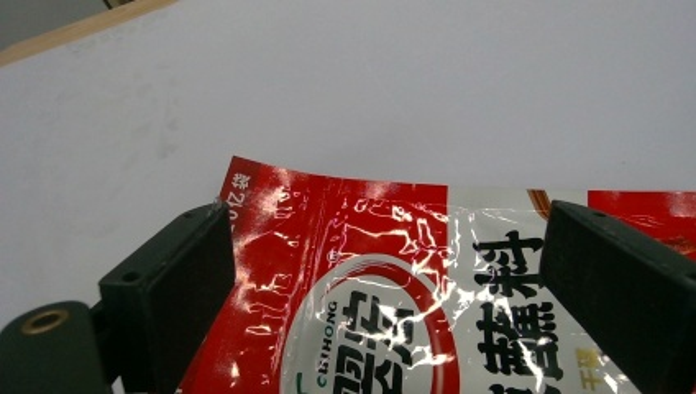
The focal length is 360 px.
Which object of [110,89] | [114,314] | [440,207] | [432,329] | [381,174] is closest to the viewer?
[114,314]

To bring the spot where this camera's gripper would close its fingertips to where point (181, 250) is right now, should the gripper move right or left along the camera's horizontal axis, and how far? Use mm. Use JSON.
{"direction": "left", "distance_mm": 43}

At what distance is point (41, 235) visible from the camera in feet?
0.63

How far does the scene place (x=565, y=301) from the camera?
88 millimetres

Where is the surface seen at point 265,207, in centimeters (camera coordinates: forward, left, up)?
(16.2, 3.8, -0.5)

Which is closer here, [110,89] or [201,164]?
[201,164]

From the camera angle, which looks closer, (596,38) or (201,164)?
(201,164)

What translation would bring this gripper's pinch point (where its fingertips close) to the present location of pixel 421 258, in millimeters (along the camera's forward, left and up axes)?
(37, -21, -18)

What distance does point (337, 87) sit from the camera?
0.23m

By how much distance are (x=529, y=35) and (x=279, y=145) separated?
0.18 metres

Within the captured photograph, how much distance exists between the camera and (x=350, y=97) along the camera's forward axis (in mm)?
224

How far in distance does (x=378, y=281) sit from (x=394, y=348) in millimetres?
27

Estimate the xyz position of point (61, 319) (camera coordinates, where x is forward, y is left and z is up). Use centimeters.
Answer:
(5.9, 4.8, -2.1)

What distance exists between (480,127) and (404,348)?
12.7 centimetres

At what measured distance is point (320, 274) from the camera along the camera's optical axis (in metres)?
0.15

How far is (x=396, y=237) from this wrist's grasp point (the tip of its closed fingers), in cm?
4.5

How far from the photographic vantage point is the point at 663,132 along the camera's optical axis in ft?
0.59

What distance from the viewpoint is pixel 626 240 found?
73mm

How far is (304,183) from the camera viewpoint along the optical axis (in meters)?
0.17

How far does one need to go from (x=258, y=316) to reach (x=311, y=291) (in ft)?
0.07

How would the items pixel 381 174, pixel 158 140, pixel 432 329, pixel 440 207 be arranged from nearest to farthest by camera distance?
pixel 432 329 → pixel 440 207 → pixel 381 174 → pixel 158 140

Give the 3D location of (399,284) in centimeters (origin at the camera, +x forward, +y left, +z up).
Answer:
(14.5, -2.1, -3.6)

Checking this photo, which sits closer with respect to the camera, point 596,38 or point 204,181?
point 204,181

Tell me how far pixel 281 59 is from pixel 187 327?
222 millimetres

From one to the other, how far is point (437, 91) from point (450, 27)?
0.07m

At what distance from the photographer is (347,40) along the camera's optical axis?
26.0 cm

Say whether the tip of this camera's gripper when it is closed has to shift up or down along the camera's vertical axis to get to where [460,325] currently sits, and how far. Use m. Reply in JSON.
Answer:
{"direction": "down", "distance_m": 0.041}
